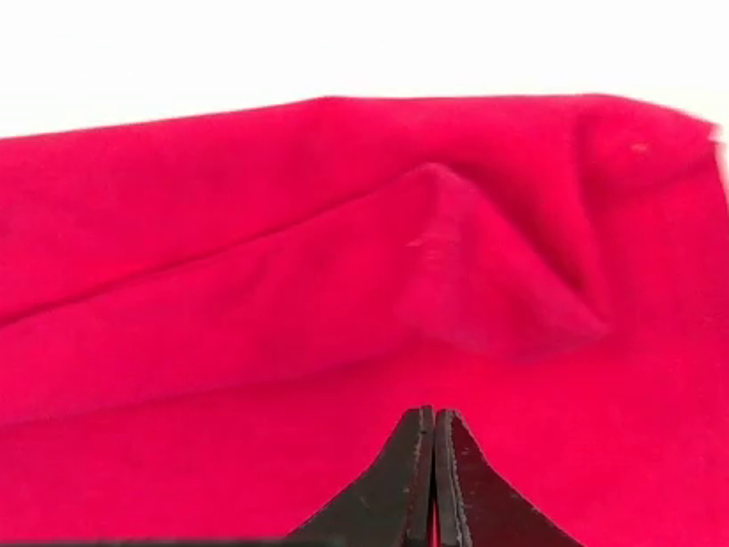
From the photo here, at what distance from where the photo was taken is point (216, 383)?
0.214 meters

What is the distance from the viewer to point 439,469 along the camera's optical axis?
0.105 meters

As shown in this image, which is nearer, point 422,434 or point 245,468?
point 422,434

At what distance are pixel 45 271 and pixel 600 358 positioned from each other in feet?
0.543

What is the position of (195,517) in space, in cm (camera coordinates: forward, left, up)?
(22.2, 5.4, -7.8)

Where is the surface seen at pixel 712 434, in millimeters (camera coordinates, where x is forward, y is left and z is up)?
(211, -113, -52)

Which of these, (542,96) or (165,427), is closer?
(542,96)

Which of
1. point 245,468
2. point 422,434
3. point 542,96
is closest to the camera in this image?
point 422,434

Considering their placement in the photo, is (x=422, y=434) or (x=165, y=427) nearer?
(x=422, y=434)

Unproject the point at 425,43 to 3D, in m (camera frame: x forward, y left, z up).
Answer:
(0.198, -0.017, 0.063)

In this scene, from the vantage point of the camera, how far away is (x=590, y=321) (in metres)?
0.196

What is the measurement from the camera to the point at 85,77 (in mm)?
203

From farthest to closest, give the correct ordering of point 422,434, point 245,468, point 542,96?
point 245,468, point 542,96, point 422,434

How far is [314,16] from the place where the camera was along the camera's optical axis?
0.199 meters

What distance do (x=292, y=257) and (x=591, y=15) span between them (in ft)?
0.354

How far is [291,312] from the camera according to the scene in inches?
8.11

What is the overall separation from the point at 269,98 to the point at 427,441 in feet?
0.392

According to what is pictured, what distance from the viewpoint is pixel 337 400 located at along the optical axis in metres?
0.216

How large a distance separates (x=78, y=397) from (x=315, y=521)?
15.1cm

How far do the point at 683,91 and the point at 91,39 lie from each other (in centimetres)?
16.5

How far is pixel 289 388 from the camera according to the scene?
0.216 meters

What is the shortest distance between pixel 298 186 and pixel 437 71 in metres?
0.051

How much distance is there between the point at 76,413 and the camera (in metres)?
0.219
